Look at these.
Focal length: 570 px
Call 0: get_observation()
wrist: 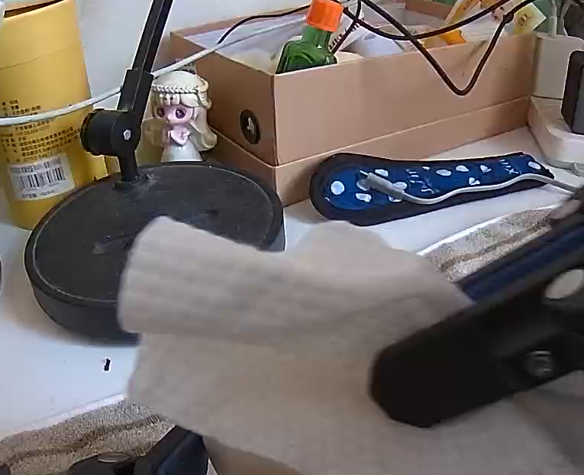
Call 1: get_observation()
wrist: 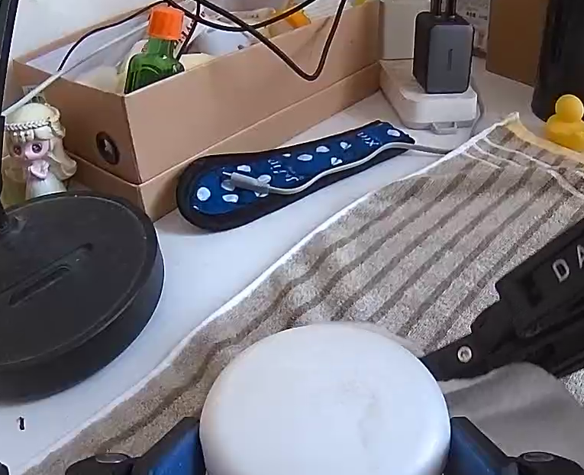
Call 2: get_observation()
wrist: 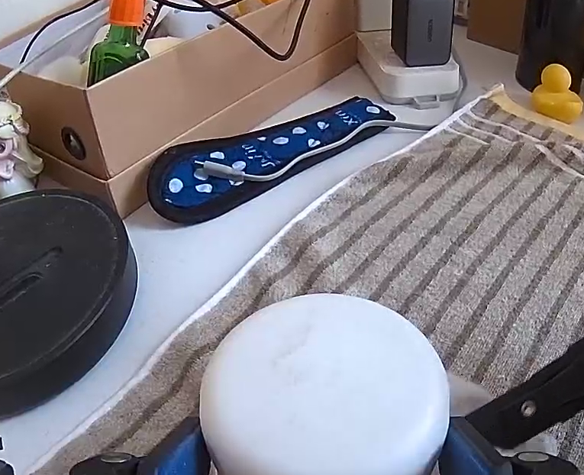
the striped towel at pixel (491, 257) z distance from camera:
31.3 cm
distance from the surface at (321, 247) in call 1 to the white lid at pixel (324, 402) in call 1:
22.8 cm
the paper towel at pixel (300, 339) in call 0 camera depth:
11.2 cm
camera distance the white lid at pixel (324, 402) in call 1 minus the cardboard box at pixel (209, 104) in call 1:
-26.2 cm
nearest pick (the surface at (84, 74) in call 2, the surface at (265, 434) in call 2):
the surface at (265, 434) in call 2
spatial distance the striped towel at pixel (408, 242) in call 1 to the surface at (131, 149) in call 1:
18.5 cm
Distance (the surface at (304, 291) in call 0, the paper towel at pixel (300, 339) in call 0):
1.1 cm
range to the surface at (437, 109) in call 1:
46.6 cm
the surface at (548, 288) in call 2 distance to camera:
29.3 cm
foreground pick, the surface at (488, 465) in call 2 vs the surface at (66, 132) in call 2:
the surface at (488, 465) in call 2
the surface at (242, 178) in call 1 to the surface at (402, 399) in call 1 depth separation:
26.9 cm
